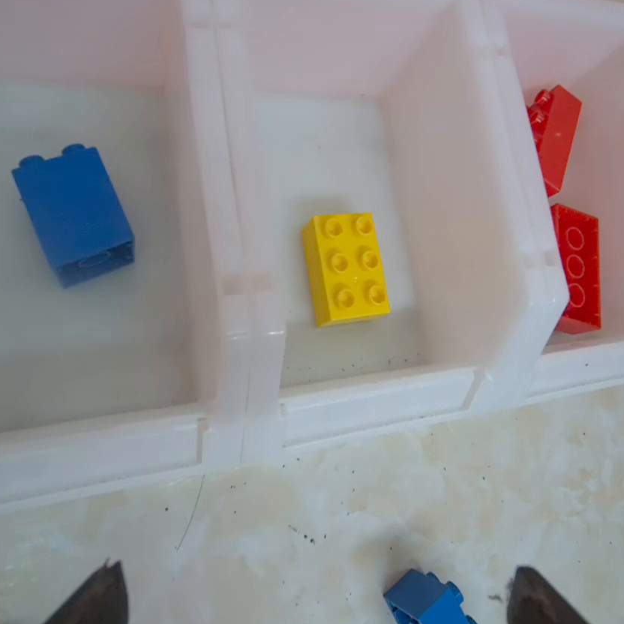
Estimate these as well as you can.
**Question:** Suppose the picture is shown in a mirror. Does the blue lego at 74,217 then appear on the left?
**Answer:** No

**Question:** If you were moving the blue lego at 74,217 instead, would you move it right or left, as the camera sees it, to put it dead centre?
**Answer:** Right

